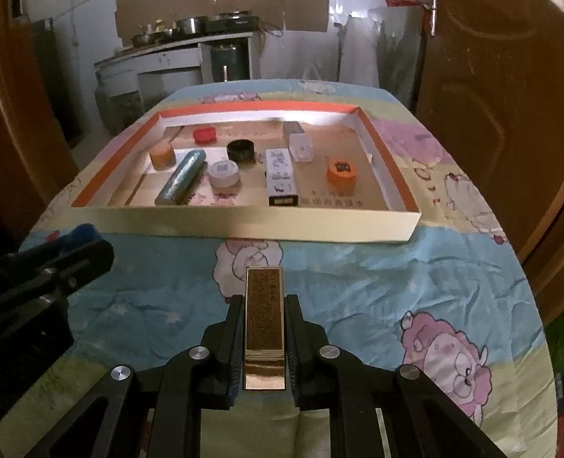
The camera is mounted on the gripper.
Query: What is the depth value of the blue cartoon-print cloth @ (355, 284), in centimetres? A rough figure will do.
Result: 17
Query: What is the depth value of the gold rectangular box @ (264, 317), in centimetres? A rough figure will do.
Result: 10
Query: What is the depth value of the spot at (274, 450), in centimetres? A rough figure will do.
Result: 10
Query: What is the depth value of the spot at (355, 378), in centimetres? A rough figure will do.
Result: 6
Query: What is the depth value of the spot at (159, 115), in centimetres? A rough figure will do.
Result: 33
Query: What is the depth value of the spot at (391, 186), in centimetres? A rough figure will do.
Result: 22
